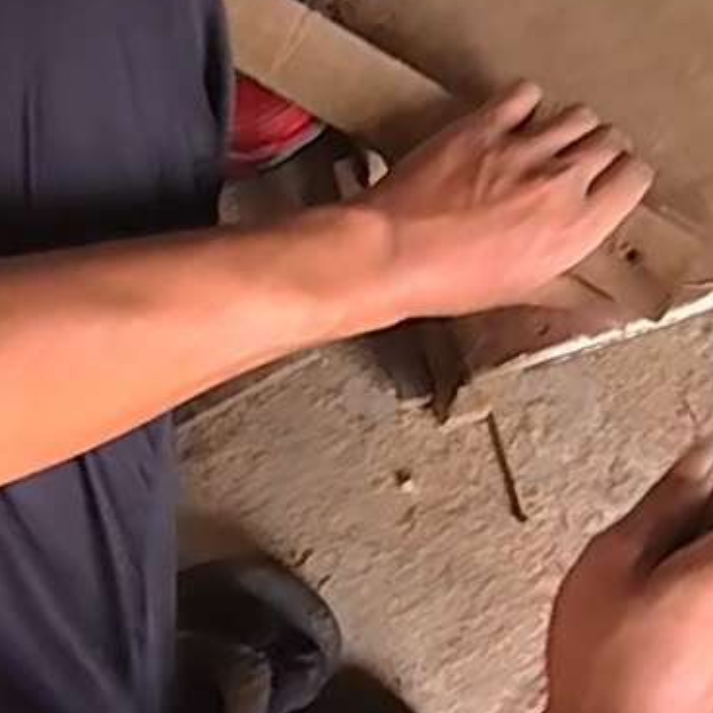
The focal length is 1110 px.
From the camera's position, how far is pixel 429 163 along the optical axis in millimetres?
475

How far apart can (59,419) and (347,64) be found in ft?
0.773

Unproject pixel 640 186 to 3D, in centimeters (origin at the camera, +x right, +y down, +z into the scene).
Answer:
(12.5, -7.5, 48.0)

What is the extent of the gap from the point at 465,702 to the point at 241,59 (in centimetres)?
42.9

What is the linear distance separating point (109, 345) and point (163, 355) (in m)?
0.025

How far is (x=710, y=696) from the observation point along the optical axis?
40.9 centimetres

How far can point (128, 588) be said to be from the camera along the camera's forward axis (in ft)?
1.468

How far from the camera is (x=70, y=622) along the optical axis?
0.423m

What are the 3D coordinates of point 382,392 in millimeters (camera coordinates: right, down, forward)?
(18, 23, 759)

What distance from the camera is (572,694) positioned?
1.323 feet

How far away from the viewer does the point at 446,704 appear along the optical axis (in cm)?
72.0

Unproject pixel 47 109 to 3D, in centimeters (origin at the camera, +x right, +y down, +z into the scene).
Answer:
(-11.3, -9.1, 40.2)

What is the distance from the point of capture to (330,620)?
2.368 ft

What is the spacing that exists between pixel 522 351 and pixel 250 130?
10.19 inches

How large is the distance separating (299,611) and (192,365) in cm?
35.5

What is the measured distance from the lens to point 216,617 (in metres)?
0.688

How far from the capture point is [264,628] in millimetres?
696

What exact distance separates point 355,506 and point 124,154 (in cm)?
38.3
